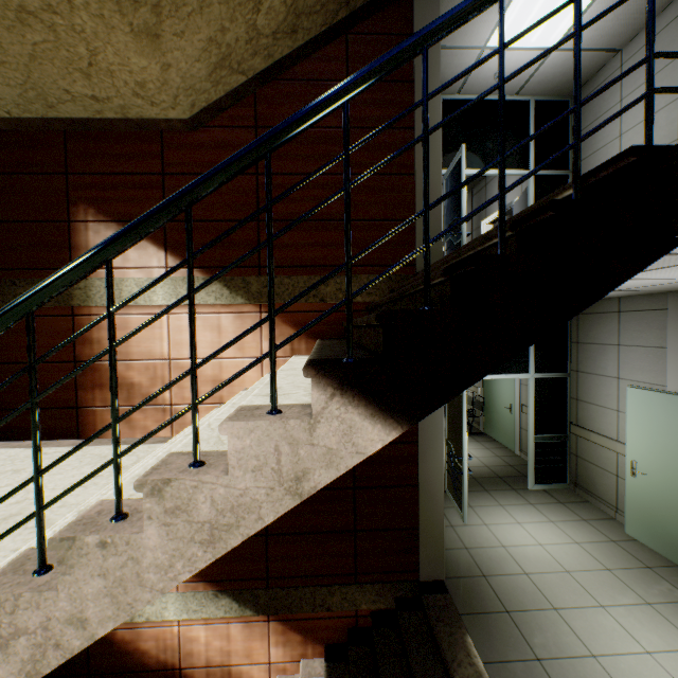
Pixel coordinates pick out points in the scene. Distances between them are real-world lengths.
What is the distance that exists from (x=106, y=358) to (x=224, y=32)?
3305mm

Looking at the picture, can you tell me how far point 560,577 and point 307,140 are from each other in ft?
18.7

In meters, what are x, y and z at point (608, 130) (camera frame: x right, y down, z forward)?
(4.03, -3.11, 5.07)

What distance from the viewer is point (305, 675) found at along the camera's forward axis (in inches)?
146

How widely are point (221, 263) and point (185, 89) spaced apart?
1584 mm

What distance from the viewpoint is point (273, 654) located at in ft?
12.7

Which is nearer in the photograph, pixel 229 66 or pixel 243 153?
pixel 243 153

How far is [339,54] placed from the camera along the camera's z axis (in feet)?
12.1

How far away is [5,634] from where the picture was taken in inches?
42.3

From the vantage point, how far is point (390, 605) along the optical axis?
3.89 meters

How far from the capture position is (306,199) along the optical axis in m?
3.73

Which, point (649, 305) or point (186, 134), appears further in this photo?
point (649, 305)

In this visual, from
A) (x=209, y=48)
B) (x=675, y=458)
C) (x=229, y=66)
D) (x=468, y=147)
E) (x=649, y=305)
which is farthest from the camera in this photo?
(x=468, y=147)

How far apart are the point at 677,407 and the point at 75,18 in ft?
22.1

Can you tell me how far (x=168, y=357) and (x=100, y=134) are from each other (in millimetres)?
2483

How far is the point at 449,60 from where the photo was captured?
16.3 ft

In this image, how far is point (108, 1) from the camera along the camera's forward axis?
2195mm

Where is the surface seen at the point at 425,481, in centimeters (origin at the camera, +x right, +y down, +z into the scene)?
(98, 162, 386)

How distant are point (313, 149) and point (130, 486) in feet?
11.8

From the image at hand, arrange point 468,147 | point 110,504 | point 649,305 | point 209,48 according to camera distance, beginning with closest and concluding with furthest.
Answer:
point 110,504, point 209,48, point 649,305, point 468,147

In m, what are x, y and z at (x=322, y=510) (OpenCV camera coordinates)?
(-0.19, 1.94, 3.85)

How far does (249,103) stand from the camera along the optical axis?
12.0ft

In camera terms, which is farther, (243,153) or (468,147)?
(468,147)
